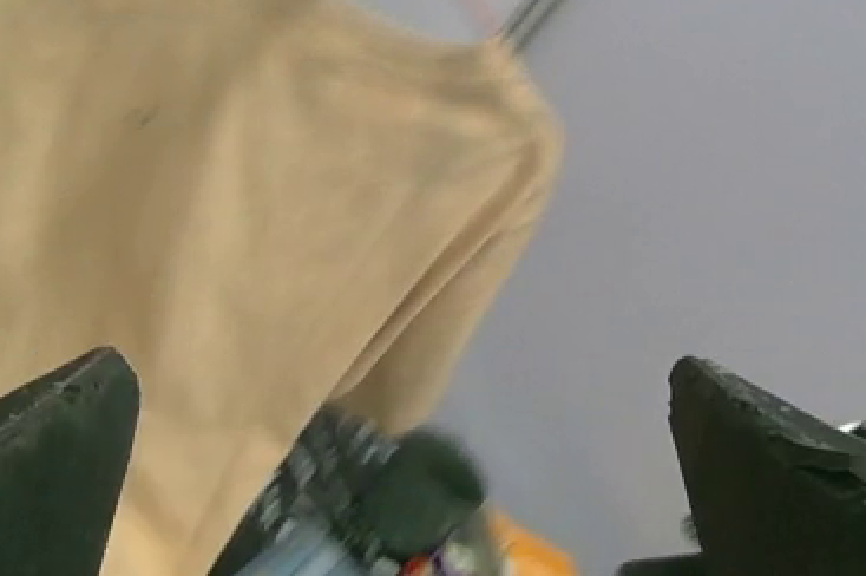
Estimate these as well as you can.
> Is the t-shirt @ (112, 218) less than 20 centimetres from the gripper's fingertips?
no
